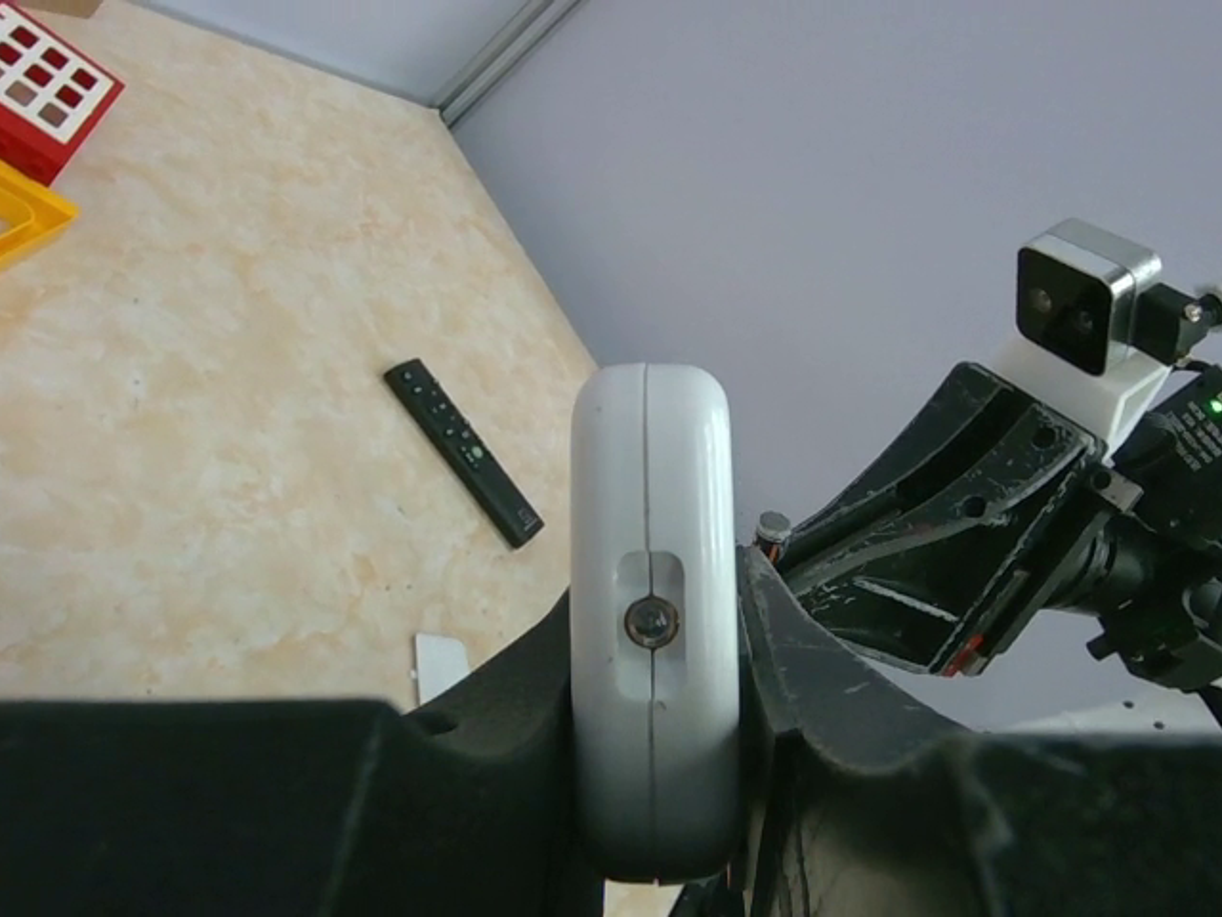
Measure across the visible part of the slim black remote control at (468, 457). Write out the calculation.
Physical size: about 14.9 cm
Endpoints: (400, 366), (529, 538)
Size in pixels = sqrt((529 - 400)^2 + (538 - 366)^2) = 215 px
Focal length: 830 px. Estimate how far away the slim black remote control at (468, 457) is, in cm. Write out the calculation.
Depth = focal length * physical size / size in pixels = 830 * 14.9 / 215 = 57.5 cm
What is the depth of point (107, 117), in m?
0.49
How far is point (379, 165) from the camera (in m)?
0.72
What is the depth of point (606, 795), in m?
0.09
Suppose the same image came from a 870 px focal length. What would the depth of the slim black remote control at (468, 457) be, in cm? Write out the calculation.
Depth = focal length * physical size / size in pixels = 870 * 14.9 / 215 = 60.3 cm
